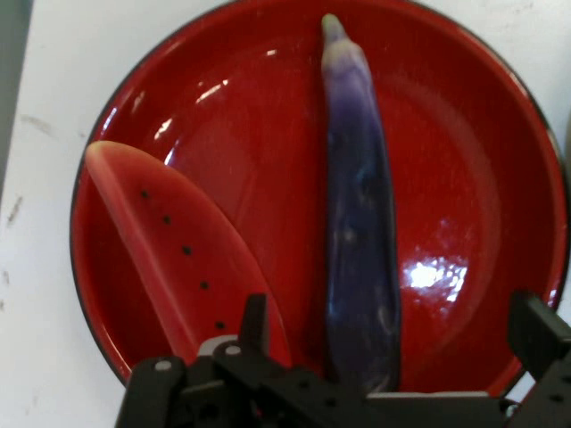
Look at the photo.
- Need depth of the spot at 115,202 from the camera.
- about 0.233 metres
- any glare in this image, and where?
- Yes, there are bright reflections on the glossy red dish, strongest at the lower right.
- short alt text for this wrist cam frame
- Toy watermelon slice and eggplant on a red plate
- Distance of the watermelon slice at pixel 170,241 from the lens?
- about 0.237 metres
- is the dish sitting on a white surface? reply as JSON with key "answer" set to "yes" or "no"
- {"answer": "yes"}
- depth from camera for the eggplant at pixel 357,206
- about 0.256 metres
